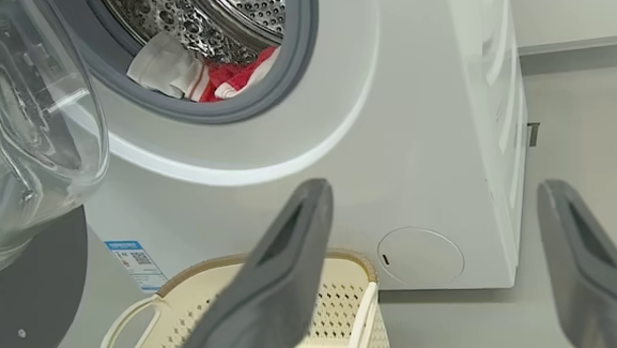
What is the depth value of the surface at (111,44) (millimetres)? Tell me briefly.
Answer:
The surface at (111,44) appears at a camera distance of 623 mm.
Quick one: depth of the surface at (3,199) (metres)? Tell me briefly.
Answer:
From the lens, the surface at (3,199) is about 0.375 m away.
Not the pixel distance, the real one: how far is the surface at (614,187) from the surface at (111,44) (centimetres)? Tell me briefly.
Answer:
Going straight from the surface at (614,187) to the surface at (111,44) covers 67.4 cm.
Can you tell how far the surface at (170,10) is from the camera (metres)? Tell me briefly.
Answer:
The surface at (170,10) appears at a camera distance of 0.622 m.
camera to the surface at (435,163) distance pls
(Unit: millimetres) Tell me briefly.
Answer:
The camera is separated from the surface at (435,163) by 515 mm.
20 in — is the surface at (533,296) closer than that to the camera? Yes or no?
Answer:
no
